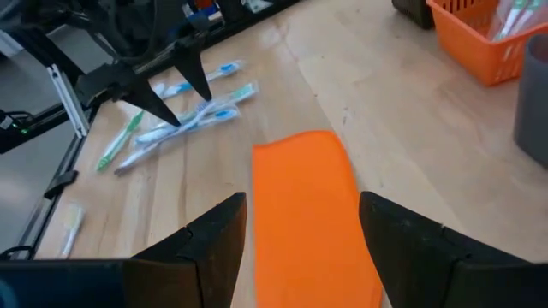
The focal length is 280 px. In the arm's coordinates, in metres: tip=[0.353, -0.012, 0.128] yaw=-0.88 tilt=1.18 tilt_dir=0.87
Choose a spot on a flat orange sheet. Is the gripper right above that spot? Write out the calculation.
Flat orange sheet: at (309, 205)
Spot straight below the gripper: (360, 298)
Offset right in the picture ≈ -0.028 m
Offset up in the picture ≈ 0.080 m
Picture right, in the arm's axes = (cos(yaw), sin(yaw)) = (cos(-0.88), sin(-0.88)) = (0.637, -0.771)
Picture up, in the arm's axes = (-sin(yaw), cos(yaw)) = (0.771, 0.637)
Move = offset right × picture right + offset up × picture up = -0.028 × (0.637, -0.771) + 0.080 × (0.771, 0.637) = (0.044, 0.073) m
Goal = tip + move = (0.353, -0.012) + (0.044, 0.073) = (0.397, 0.061) m
Distance to move = √(0.044² + 0.073²) = 0.085 m
Lined up (within 0.02 m)? 0.085 ≥ 0.02, so no
